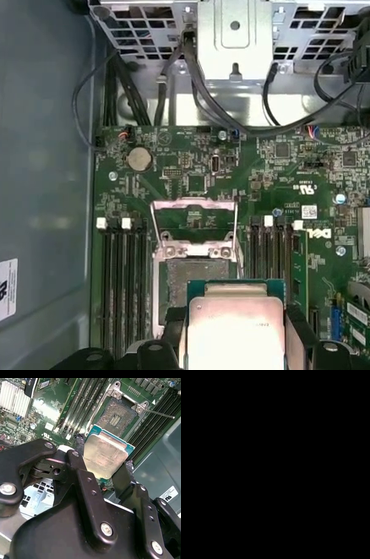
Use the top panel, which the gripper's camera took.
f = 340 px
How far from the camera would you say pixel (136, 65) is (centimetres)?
32 cm
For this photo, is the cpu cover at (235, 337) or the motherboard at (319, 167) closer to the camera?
the cpu cover
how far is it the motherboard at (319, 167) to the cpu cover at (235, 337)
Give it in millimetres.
181 mm
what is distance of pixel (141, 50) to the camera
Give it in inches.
11 in
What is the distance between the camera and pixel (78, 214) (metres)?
0.27 m
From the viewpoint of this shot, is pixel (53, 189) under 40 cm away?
yes
